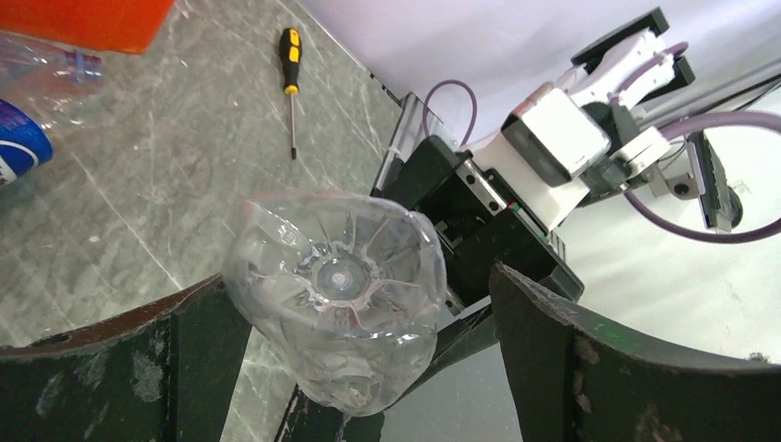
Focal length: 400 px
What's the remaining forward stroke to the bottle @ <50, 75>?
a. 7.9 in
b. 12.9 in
a
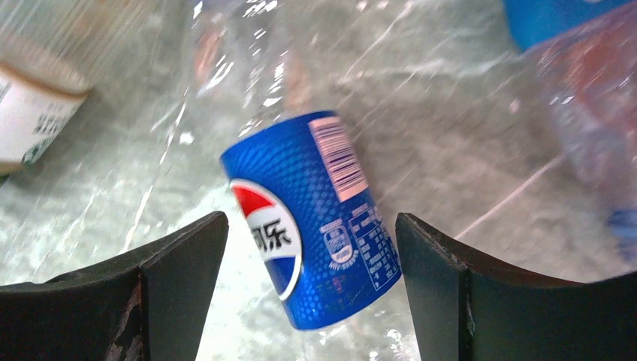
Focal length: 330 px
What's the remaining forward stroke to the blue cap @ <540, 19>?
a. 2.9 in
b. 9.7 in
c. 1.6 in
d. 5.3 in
c
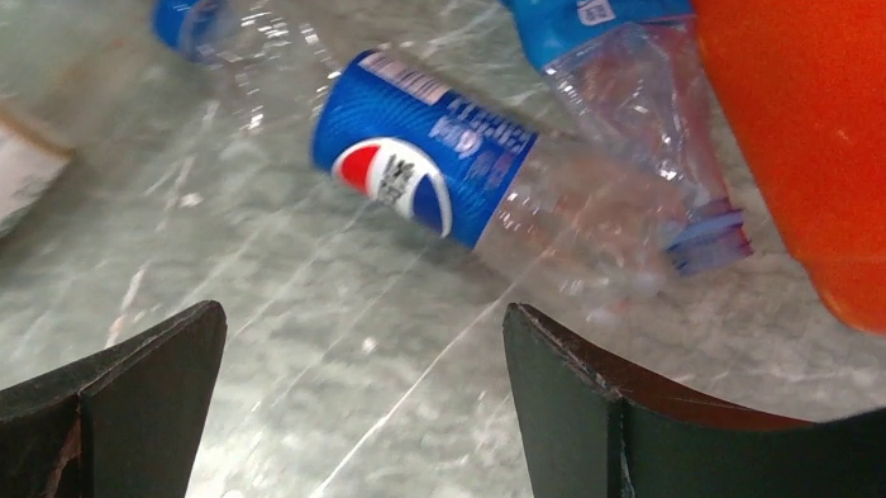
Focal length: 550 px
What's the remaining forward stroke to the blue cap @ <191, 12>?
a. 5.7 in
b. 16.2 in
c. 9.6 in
a
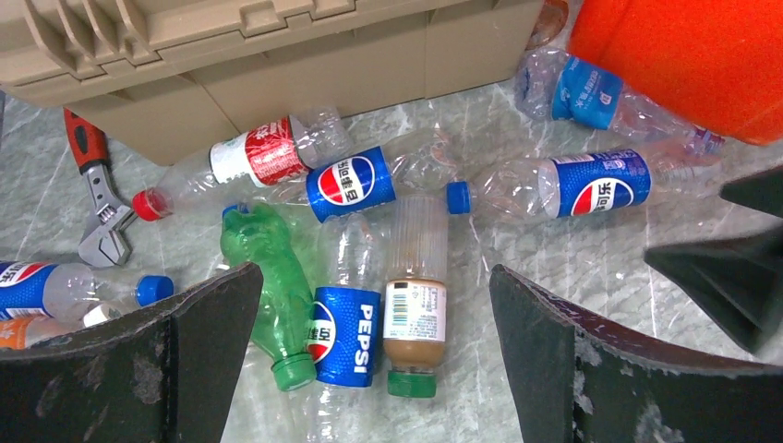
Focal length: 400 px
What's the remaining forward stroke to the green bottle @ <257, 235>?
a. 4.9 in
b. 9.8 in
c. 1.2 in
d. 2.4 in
a
